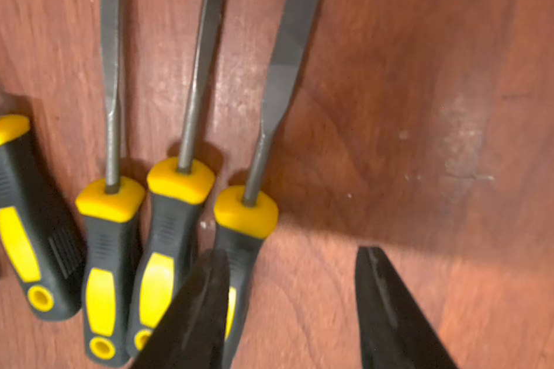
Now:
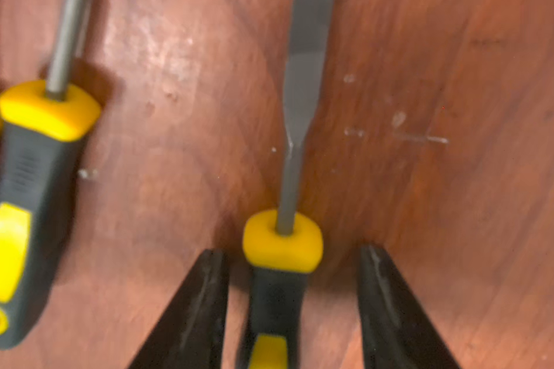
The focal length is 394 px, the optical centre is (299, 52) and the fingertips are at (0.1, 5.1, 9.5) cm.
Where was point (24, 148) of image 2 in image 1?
[165, 211]
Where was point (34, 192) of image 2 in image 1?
[175, 243]
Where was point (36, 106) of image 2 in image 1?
[172, 179]
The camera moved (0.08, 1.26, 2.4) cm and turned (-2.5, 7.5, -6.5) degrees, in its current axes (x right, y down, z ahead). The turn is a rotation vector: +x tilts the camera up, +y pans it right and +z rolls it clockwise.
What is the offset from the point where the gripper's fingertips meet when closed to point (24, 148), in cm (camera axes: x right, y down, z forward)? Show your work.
Match in image 1: (165, 211)
Lens distortion: small
Corrected for the turn = (165, 211) rotated by (2.5, -7.5, 6.5) degrees = (90, 180)
Shift in x = 90 - 24 = 66 px
Pixels from centre = 90 - 299 = -209 px
Depth = (focal length × move right - pixels from centre × move ahead) / shift = (394 × 0.08 - (-209) × 2.4) / 66 = (31.52 - (-501.6)) / 66 = 533.12 / 66 = 8.1 cm
Right of the camera ≈ -5.7 cm
Down from the camera ≈ 1.8 cm
Offset = (right, down, depth) - fingertips = (-5.7, 1.8, 8.1) - (0.1, 5.1, 9.5) = (-5.8, -3.3, -1.4) cm
Between the fingers? no
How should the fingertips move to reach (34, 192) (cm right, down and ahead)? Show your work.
Match in image 1: (175, 243)
Lens distortion: small
Corrected for the turn = (175, 243) rotated by (2.5, -7.5, 6.5) degrees = (98, 213)
Shift in x = 98 - 34 = 64 px
Pixels from centre = 98 - 299 = -201 px
Depth = (focal length × move right - pixels from centre × move ahead) / shift = (394 × 0.08 - (-201) × 2.4) / 64 = (31.52 - (-482.4)) / 64 = 513.92 / 64 = 8.0 cm
Right of the camera ≈ -5.4 cm
Down from the camera ≈ 2.7 cm
Offset = (right, down, depth) - fingertips = (-5.4, 2.7, 8.0) - (0.1, 5.1, 9.5) = (-5.5, -2.4, -1.5) cm
Between the fingers? no
